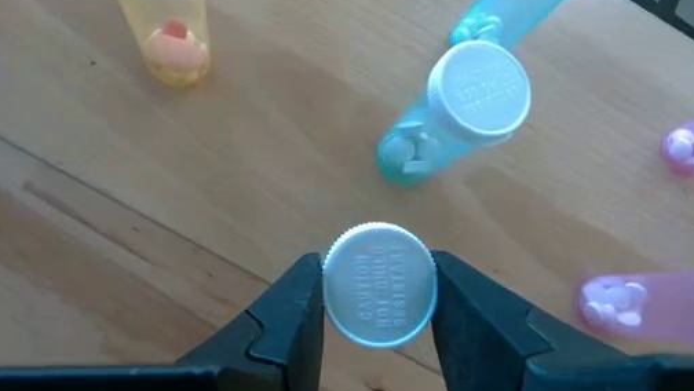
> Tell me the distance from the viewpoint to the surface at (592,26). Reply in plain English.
20.7 centimetres or so.
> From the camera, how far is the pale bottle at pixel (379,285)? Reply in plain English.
About 9.7 centimetres.
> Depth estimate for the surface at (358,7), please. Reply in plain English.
I'd say 18.5 centimetres.
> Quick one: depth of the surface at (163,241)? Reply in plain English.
I'd estimate 28.7 centimetres.
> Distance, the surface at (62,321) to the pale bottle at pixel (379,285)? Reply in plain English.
My estimate is 25.0 centimetres.
